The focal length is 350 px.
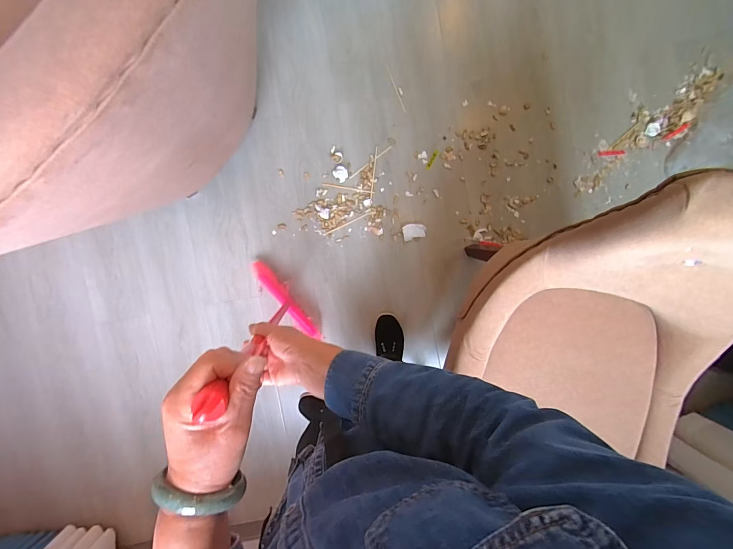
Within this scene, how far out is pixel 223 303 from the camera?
1.231m

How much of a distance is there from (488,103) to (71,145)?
1.007 meters

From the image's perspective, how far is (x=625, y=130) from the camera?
94.9 cm

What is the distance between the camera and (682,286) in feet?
1.875

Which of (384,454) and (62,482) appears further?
(62,482)

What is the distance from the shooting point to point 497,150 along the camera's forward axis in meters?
1.058

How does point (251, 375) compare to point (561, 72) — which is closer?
point (251, 375)

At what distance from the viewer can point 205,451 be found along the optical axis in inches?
9.99

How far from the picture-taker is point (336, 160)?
1.131 meters

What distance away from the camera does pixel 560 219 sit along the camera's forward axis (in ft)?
3.450

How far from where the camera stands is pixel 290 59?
1.077 m

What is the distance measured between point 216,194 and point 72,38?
33.86 inches

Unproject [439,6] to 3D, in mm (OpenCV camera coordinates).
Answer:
(201, -731, 967)

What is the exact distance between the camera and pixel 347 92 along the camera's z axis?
1083 millimetres

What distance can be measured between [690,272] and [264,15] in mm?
1213

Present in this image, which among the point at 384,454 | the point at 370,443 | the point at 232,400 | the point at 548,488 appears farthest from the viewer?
the point at 370,443

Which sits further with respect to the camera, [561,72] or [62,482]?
[62,482]

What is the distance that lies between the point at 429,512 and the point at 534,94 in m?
1.118

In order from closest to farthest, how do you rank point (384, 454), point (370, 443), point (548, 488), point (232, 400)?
point (548, 488) < point (232, 400) < point (384, 454) < point (370, 443)

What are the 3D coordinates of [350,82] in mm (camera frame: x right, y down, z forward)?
(-48, -581, 1073)

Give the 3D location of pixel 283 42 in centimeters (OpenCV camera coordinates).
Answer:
(-24.8, -69.2, 106.6)

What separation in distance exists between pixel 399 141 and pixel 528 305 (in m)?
0.645

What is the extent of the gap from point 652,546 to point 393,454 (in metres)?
0.176
